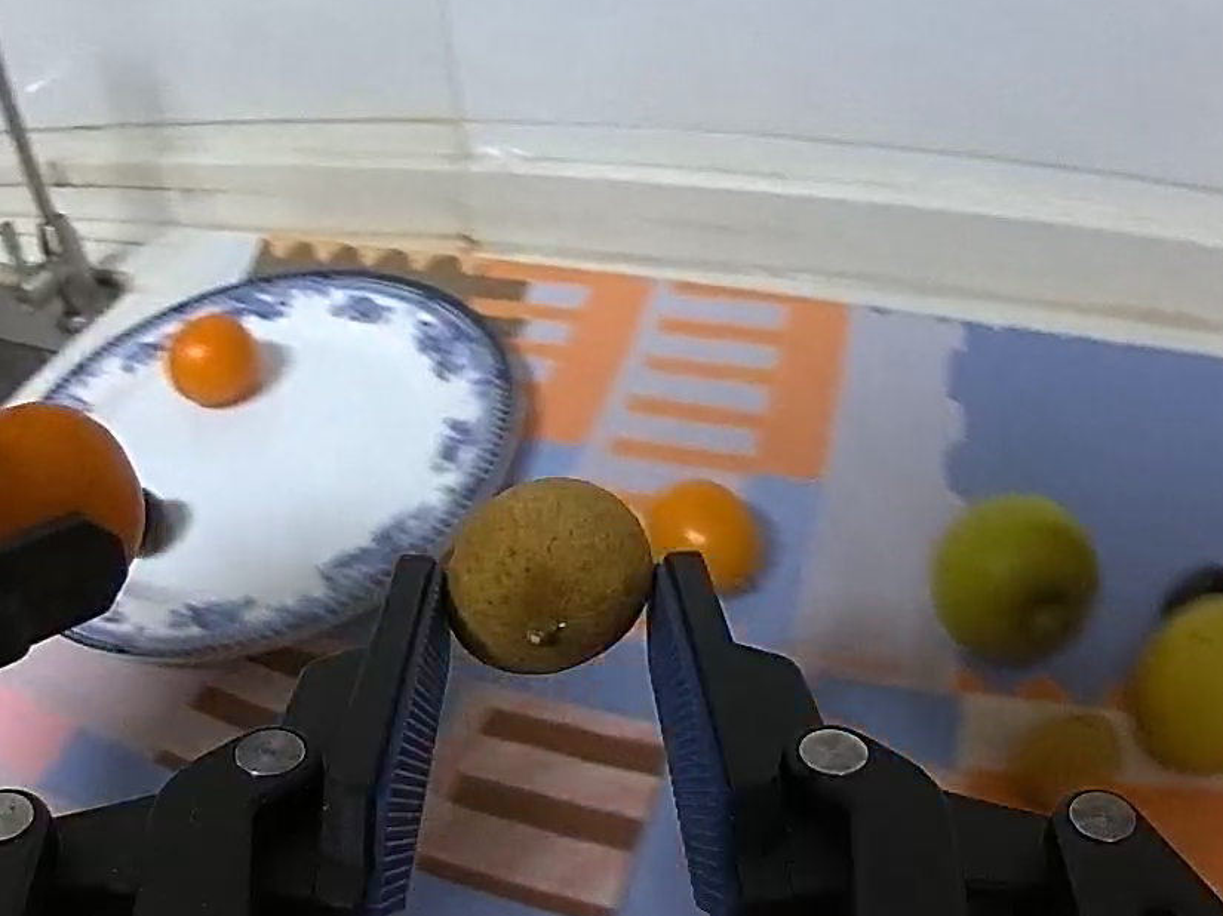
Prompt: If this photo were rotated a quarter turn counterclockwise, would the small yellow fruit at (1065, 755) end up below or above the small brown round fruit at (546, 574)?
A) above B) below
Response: A)

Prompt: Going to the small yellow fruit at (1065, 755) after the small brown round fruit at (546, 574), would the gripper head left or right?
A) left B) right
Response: B)

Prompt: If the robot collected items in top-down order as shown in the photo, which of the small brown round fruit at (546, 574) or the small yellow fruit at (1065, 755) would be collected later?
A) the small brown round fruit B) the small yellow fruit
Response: B)

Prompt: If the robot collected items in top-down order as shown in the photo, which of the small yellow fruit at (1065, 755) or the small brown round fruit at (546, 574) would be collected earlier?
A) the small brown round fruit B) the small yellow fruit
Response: A)

